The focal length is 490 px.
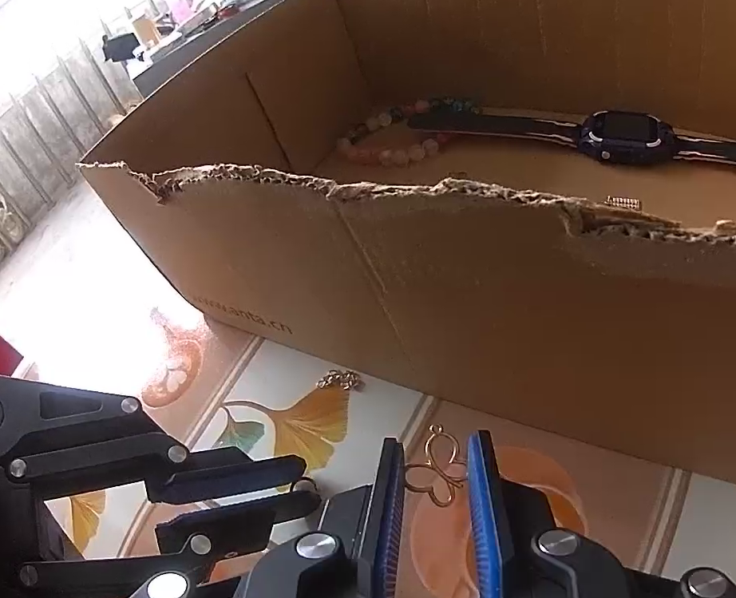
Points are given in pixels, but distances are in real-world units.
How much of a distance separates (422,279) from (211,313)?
0.561ft

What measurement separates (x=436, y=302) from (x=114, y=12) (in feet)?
9.168

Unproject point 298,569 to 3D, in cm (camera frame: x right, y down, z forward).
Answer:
(-1.2, 4.4, 7.1)

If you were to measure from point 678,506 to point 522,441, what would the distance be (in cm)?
6.3

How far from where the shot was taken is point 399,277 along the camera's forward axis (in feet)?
0.432

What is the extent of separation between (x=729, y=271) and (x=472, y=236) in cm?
5.3

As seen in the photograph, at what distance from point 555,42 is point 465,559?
28.0 cm

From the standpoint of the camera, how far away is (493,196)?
90 millimetres

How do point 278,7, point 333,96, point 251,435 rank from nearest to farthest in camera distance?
1. point 251,435
2. point 278,7
3. point 333,96

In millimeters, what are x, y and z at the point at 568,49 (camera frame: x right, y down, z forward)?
(116, -155, 254)

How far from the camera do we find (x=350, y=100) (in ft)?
1.141

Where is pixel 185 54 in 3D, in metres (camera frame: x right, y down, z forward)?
(-0.586, -0.761, 1.331)

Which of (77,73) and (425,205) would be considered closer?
(425,205)

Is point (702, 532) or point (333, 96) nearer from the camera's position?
point (702, 532)

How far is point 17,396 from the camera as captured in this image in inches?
6.02

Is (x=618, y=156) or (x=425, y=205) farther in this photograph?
(x=618, y=156)

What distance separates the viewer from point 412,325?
0.496ft

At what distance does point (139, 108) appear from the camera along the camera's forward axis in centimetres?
22.3

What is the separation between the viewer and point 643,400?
118 millimetres

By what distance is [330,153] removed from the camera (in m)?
0.343

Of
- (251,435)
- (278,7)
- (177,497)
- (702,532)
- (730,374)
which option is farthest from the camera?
(278,7)

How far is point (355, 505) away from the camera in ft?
0.302

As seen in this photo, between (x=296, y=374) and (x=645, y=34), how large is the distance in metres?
0.265
